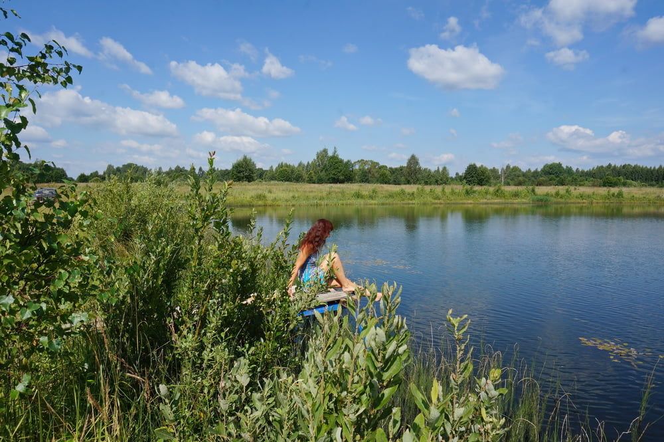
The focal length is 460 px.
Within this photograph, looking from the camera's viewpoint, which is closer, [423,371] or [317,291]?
[317,291]

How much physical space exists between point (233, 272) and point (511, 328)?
789 cm

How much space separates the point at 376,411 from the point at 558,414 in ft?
17.5

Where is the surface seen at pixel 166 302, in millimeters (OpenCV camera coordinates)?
(-1425, 697, 3955)

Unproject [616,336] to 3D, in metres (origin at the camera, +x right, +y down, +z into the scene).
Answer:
(5.82, 2.36, 9.41)

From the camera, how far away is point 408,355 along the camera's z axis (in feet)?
6.40

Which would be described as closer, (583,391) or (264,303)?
(264,303)

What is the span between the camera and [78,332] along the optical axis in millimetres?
2887

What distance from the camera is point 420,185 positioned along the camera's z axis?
233 ft

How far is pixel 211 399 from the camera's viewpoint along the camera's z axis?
308 cm

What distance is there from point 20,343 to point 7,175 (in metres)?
1.17

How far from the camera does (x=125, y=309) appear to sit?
353cm

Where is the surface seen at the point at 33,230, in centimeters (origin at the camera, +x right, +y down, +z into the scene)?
(-168, 5, 259)

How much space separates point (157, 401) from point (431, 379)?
3.67 metres

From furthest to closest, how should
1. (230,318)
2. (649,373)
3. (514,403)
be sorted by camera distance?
(649,373), (514,403), (230,318)

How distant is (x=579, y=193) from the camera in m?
61.0

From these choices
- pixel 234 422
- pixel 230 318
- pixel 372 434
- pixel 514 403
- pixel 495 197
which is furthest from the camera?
pixel 495 197

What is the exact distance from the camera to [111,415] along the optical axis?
325 centimetres

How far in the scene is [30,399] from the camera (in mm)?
3139

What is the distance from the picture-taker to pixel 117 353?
3.60 metres

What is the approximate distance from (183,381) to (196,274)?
0.76 m

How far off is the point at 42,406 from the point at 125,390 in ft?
1.83
